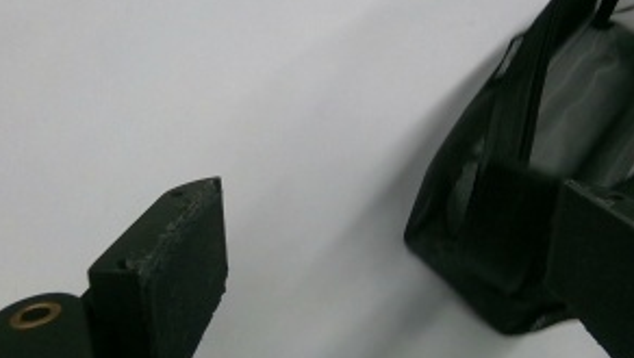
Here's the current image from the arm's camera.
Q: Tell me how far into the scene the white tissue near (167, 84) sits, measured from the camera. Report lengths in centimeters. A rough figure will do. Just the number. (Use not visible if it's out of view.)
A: not visible
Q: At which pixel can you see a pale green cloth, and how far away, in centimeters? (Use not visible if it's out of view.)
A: not visible
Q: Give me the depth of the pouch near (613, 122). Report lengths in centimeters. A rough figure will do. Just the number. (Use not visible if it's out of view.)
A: 22
